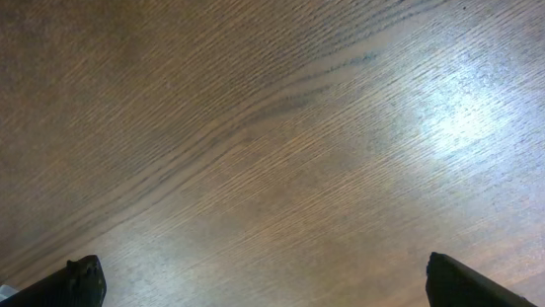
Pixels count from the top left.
<question>What's the distance from my viewpoint to the surface at [236, 148]? [cm]</question>
<answer>22.7</answer>
<question>What's the distance from my viewpoint to the surface at [382, 67]? [cm]</question>
<answer>20.8</answer>
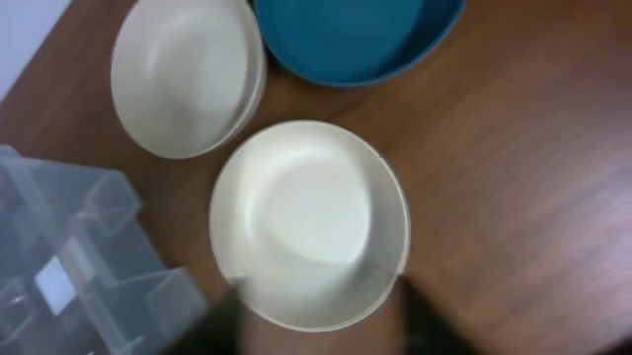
<question>What's the distance from my viewpoint to the surface at [255, 239]? [cm]</question>
<answer>37.0</answer>
<question>What's the distance from my viewpoint to the surface at [592, 194]? [cm]</question>
<answer>27.6</answer>
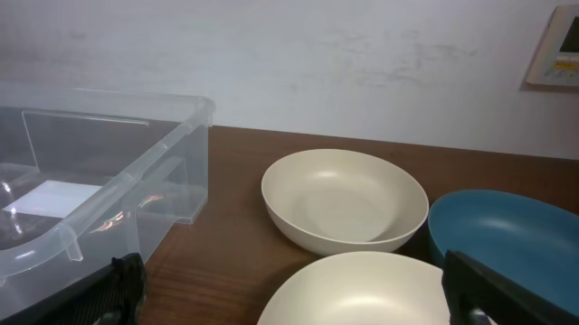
<question>What's the distance from my viewpoint to the surface at [422, 21]? [cm]</question>
<answer>50.3</answer>
<question>What's the distance from my viewpoint to the surface at [45, 228]? [cm]</question>
<answer>34.3</answer>
